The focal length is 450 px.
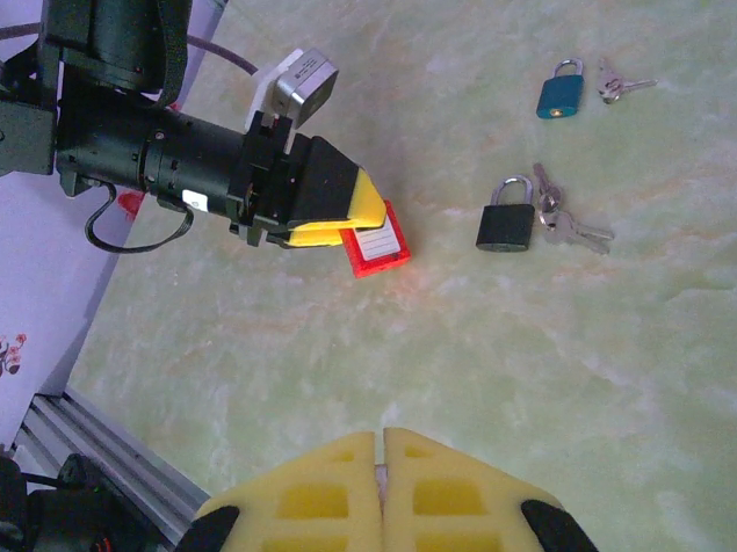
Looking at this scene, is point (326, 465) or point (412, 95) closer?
point (326, 465)

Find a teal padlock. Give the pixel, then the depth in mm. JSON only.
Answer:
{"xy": [557, 97], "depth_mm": 288}

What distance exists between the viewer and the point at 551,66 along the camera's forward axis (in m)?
0.310

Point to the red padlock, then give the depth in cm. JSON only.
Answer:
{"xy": [377, 245], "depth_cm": 31.2}

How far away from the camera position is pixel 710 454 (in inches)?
7.57

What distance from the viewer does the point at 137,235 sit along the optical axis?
0.639 meters

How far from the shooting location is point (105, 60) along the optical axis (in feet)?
0.789

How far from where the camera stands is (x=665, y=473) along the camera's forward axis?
7.84 inches

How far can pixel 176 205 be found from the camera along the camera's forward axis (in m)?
0.284

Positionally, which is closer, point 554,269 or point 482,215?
point 554,269

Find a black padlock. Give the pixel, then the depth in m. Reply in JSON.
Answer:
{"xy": [506, 227], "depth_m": 0.276}

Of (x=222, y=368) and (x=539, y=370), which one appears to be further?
(x=222, y=368)

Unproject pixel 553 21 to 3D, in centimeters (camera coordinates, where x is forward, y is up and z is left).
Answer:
(32.3, 18.4, -13.4)

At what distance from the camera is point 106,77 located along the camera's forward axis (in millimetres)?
246

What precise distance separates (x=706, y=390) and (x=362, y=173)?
214 mm

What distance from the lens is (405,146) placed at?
37.1cm

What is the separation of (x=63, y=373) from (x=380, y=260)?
24.74 inches

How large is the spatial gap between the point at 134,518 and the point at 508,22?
1.750ft

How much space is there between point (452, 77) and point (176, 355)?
14.90 inches

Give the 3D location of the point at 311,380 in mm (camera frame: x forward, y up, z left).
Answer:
(345, -80, 43)
